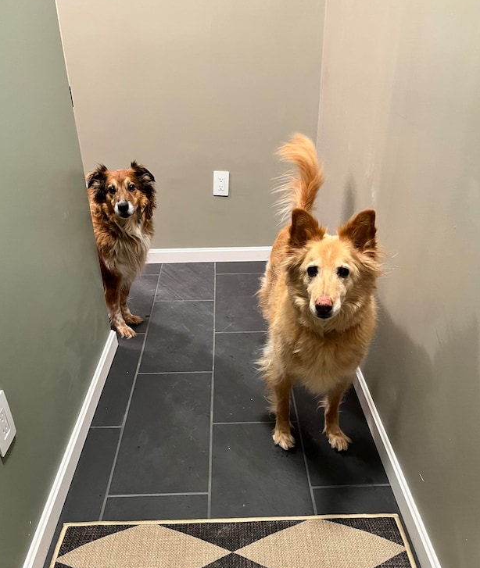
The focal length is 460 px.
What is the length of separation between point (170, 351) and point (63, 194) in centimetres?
92

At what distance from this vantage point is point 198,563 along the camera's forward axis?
52.1 inches

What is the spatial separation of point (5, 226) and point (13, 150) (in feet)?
0.69

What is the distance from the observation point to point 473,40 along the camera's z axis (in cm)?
98

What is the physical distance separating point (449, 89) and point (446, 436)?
86 centimetres

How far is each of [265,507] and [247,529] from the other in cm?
10

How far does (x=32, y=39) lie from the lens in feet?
4.34

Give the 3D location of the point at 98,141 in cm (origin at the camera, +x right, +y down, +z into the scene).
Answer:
(-81, -81, 262)

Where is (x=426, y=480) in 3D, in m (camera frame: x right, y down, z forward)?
(0.53, 0.56, 1.30)

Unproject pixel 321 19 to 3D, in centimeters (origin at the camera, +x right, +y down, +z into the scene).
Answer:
(42, -137, 237)

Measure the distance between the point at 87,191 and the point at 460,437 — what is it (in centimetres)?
174

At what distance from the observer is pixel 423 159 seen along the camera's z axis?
1251 mm

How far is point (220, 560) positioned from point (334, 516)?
38 cm

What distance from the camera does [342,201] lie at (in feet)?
6.90

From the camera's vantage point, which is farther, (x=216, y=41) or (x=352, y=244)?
(x=216, y=41)

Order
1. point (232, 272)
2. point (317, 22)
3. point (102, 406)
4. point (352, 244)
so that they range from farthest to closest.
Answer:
point (232, 272), point (317, 22), point (102, 406), point (352, 244)

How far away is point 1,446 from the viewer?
1.12 meters

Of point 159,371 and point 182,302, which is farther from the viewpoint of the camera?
point 182,302

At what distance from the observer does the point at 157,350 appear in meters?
2.20

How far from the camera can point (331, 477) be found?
62.3 inches

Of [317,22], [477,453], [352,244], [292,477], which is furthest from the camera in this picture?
[317,22]

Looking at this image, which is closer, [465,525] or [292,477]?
[465,525]

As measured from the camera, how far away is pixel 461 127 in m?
1.04
